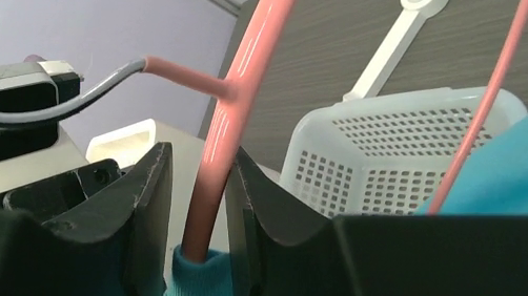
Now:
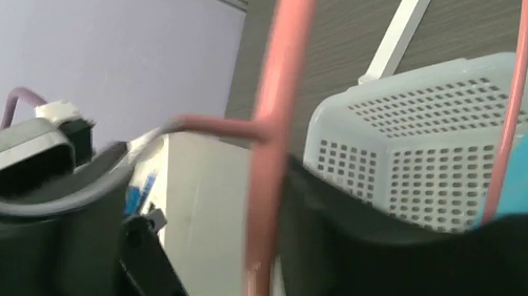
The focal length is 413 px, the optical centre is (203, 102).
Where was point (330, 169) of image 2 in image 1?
[308, 179]
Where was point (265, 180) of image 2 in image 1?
moved
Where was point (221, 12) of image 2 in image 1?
[213, 13]
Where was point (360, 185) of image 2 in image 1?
[333, 198]
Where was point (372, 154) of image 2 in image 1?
[349, 170]
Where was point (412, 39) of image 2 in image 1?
[399, 64]
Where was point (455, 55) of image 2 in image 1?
[439, 84]
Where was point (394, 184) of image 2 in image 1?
[367, 200]
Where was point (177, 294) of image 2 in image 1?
moved
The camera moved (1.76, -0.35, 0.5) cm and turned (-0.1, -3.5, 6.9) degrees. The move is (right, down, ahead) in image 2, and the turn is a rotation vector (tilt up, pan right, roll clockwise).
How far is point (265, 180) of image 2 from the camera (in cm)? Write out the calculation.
In image 1: it moved, so can't triangulate
Estimated depth ≈ 12.6 cm
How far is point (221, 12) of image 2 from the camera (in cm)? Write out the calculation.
In image 1: (213, 13)
Lens distortion: small
Without the rotation = (213, 13) rotated by (0.1, 3.5, -6.9) degrees = (227, 10)
Disparity in x = 227 − 221 = 6 px, too small to triangulate
Estimated depth ≈ 107.2 cm
